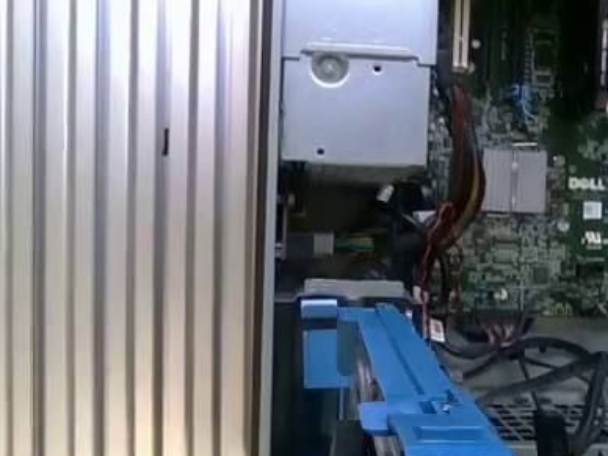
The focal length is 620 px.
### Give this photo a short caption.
Inside an open Dell computer

### Tell me the distance from the camera to pixel (298, 69). Use inches.
Somewhere near 10.7 inches.

### Tell me the distance from the viewpoint to the disk at (433, 453). Use inches.
Maybe 4.4 inches.

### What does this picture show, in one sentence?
It shows the inside of a computer case with a green circuit board, cables, a metal box and blue plastic parts, next to a ridged silvery surface.

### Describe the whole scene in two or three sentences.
An open computer is seen from above, with a silver metal box, bundled cables and a green Dell circuit board inside. Bright blue plastic parts sit near the bottom of the case. On the left is a ridged, silvery metallic surface.

